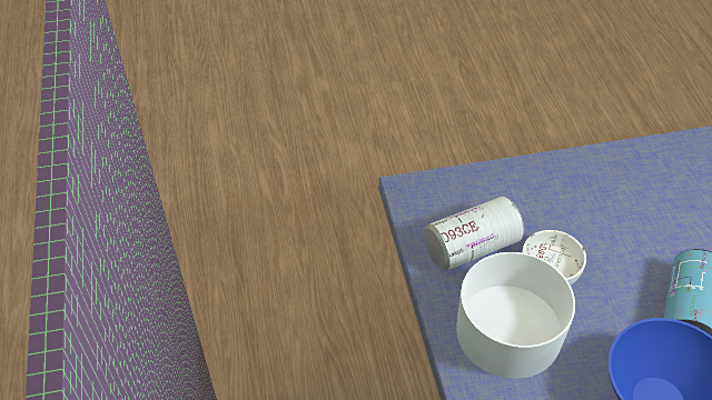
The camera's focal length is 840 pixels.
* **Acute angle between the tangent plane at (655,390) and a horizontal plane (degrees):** 0
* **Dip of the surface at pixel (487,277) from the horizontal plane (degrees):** 89
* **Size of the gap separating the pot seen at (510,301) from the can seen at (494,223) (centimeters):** 3.6
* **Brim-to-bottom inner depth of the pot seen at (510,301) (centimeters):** 7.1
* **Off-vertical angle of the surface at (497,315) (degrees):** 90
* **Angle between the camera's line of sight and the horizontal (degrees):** 50
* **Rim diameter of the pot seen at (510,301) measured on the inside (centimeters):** 13.3
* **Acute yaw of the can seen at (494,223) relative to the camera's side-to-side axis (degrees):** 25
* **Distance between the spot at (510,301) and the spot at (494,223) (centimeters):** 10.4
